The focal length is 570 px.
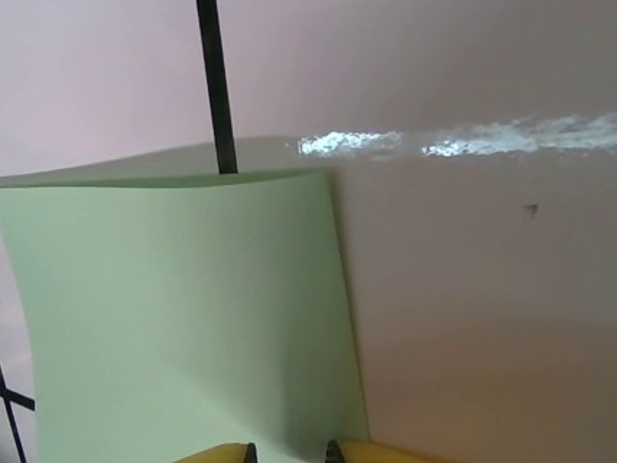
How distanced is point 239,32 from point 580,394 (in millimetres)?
65

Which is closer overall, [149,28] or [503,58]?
[503,58]

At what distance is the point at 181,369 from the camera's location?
108 mm

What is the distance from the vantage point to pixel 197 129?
0.298 feet

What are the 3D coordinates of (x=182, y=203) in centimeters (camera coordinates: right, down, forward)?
(-2.1, -0.5, 9.5)

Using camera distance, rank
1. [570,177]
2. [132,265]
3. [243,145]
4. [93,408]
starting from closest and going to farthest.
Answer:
[570,177]
[243,145]
[132,265]
[93,408]

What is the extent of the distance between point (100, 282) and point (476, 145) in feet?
0.268

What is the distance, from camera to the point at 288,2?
0.250 feet

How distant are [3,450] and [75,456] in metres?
0.047

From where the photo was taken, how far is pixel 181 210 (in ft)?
0.315

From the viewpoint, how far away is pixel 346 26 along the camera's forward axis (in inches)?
2.85

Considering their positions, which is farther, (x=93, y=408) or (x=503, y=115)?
(x=93, y=408)

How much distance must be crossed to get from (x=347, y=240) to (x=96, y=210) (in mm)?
56

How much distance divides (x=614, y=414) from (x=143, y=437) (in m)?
0.094

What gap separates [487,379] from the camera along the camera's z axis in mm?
73

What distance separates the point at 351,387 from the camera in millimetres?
85

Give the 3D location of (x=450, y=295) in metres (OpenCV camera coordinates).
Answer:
(0.018, 0.008, 0.074)

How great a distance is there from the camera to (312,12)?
0.245 ft

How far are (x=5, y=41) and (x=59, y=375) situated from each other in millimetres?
77

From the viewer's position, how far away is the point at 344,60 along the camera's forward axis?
0.074 metres

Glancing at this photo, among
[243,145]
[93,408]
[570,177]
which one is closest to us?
[570,177]

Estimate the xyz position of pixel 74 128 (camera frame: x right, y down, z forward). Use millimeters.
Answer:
(-45, -20, 109)
